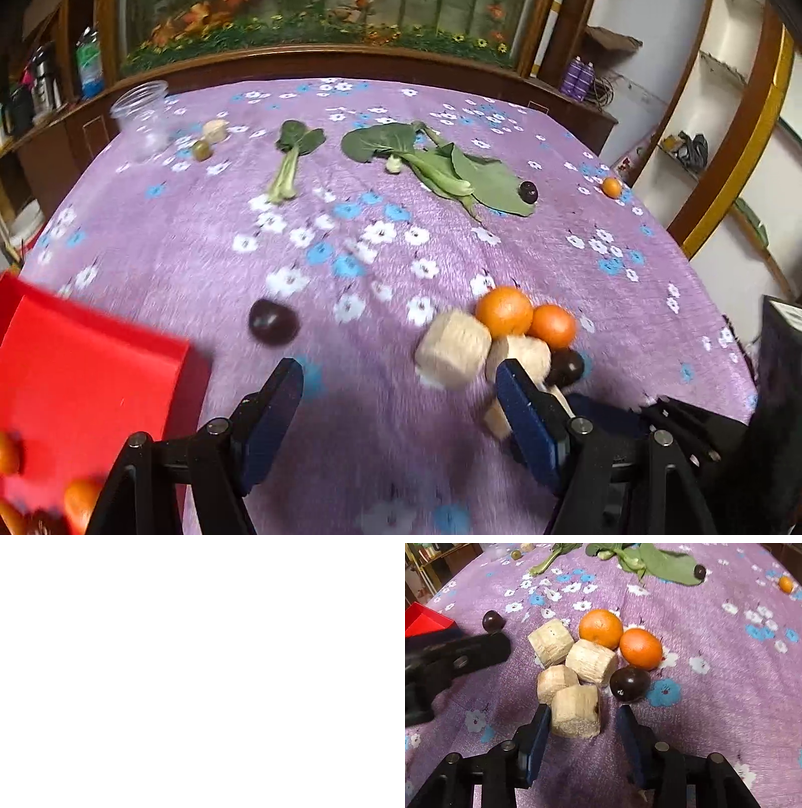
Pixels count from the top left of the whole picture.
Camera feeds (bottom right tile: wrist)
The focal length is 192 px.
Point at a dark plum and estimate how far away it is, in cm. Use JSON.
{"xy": [630, 684], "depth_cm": 11.7}
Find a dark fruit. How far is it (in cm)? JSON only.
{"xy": [699, 571], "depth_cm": 20.7}
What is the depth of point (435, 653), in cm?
6.3
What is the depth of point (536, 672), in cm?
16.4
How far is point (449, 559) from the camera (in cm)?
119.6
